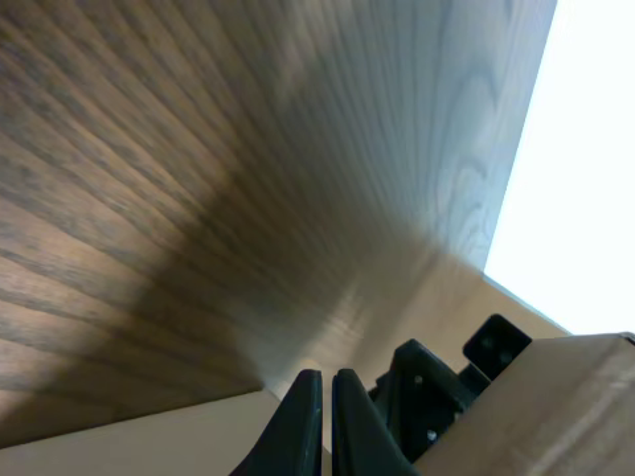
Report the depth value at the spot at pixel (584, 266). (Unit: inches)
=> About 23.8 in.
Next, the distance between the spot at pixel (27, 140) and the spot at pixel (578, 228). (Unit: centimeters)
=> About 58.5 cm.
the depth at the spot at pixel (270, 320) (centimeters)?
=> About 24.2 cm.
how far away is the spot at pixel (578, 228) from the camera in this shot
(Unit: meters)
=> About 0.529 m.
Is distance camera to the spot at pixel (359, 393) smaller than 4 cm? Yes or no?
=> No.
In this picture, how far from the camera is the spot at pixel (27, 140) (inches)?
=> About 3.6 in.
